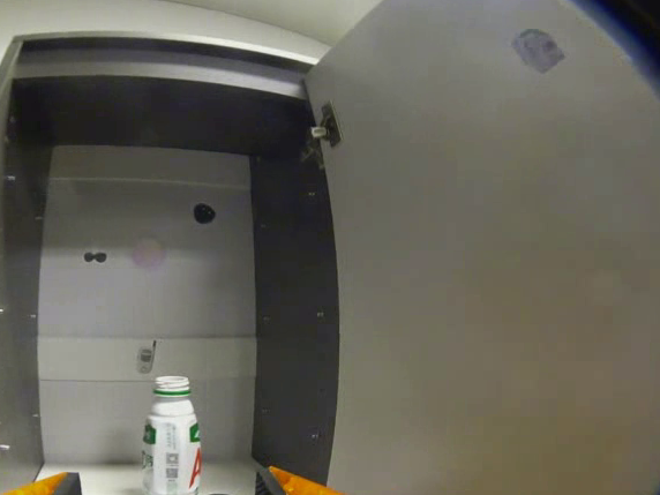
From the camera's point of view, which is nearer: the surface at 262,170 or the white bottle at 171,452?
The white bottle at 171,452 is closest.
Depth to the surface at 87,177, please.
Its depth is about 48.7 cm.
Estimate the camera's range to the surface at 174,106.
Close to 41.9 cm.
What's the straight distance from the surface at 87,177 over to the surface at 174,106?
About 21.5 cm.
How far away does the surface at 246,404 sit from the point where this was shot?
About 53.6 cm from the camera.
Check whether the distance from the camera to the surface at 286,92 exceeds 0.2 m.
Yes.
